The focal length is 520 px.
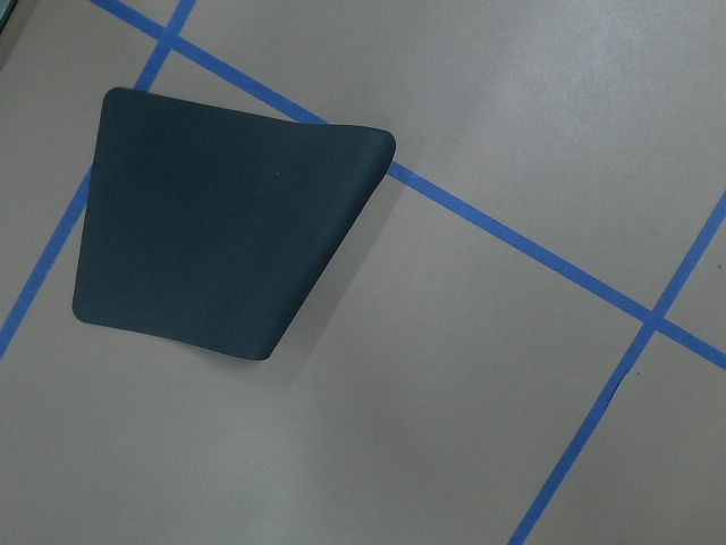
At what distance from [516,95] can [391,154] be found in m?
0.097

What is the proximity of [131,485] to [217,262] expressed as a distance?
0.177 m

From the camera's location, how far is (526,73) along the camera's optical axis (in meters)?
0.361

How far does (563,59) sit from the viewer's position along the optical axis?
36.0cm

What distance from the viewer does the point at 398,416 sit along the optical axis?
1.242ft

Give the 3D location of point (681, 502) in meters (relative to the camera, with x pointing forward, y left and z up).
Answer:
(0.385, -0.235, -0.172)

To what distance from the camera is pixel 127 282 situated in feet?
1.204

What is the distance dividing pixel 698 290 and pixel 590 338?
8.4 centimetres

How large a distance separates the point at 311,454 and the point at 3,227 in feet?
0.889

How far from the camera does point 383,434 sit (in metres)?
0.380

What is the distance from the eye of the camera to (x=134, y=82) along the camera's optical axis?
1.181 feet

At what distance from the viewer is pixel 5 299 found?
0.371 metres

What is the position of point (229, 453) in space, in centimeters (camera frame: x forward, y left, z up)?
(38.0, 9.7, -13.3)

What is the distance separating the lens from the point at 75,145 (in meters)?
0.363

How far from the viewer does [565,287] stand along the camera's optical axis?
0.372 meters

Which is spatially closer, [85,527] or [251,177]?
[251,177]

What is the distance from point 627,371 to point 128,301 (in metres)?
0.359

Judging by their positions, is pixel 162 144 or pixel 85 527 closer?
pixel 162 144

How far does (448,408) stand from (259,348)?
142 millimetres

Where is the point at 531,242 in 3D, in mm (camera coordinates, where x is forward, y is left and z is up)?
(370, -119, 20)
